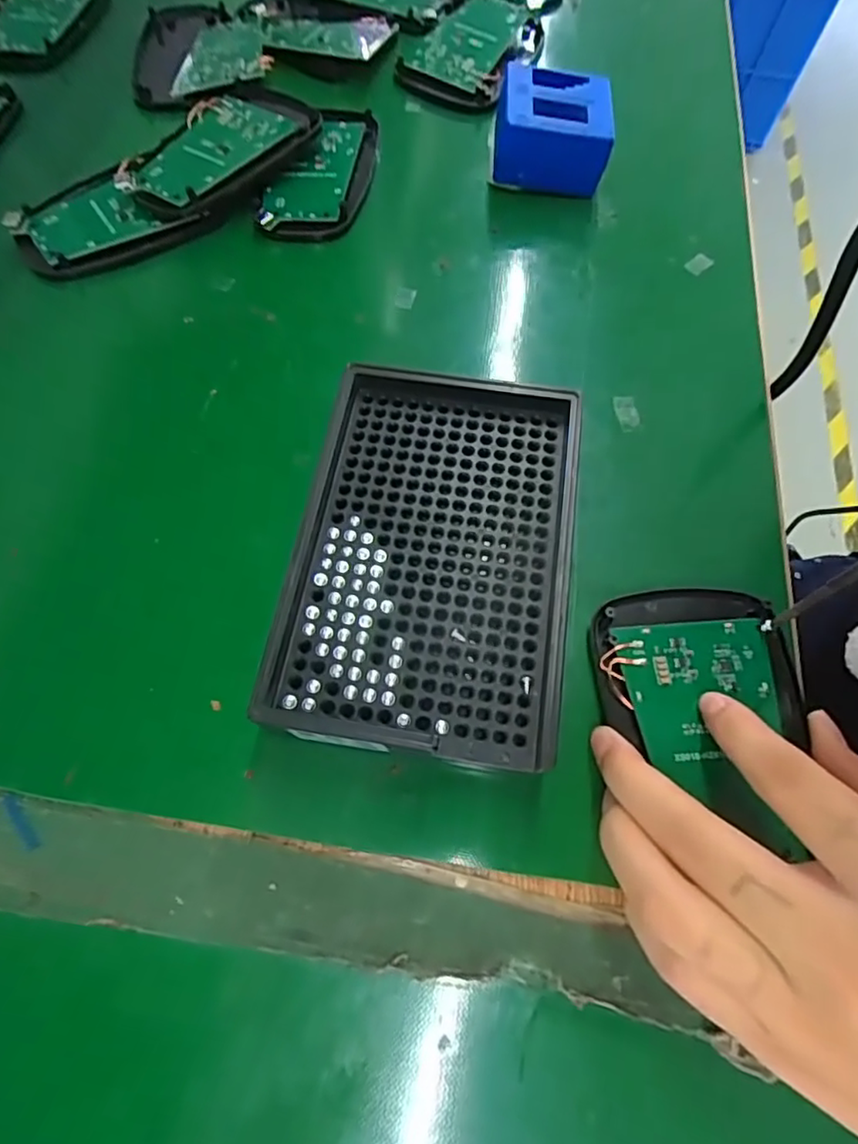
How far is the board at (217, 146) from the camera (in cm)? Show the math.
Opposite edges: (154, 217), (294, 98)
Physical size ≈ 9.1 cm
Apparent size = sqrt((294 - 154)^2 + (217 - 98)^2) = 184 px
Focal length ≈ 610 px
Distance from the camera = focal length * physical size / apparent size = 610 * 9.1 / 184 = 30.2 cm
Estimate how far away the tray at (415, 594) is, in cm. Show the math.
Opposite edges: (449, 377), (400, 749)
Physical size ≈ 13.0 cm
Apparent size = sqrt((449 - 400)^2 + (749 - 377)^2) = 375 px
Distance from the camera = focal length * physical size / apparent size = 610 * 13.0 / 375 = 21.1 cm
